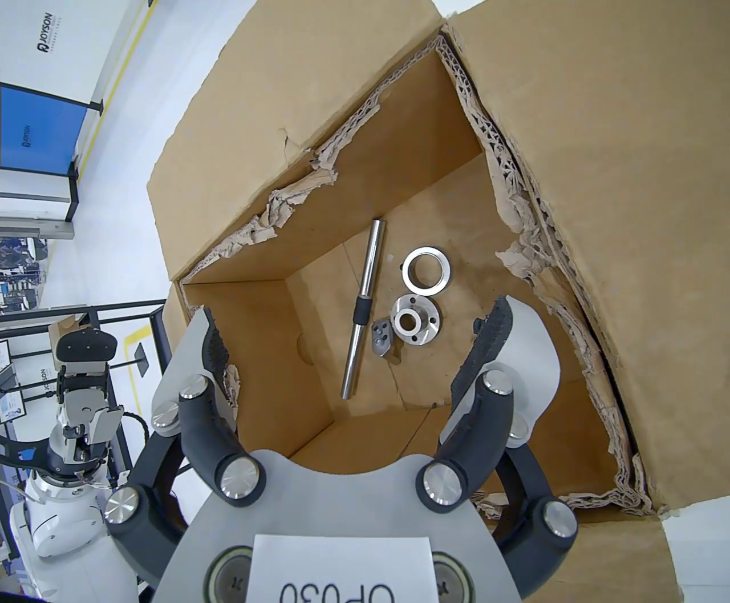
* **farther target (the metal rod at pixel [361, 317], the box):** The metal rod
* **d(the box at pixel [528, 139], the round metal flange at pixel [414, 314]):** 19cm
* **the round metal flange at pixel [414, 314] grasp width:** 5cm
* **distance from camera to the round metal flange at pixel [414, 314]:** 28cm
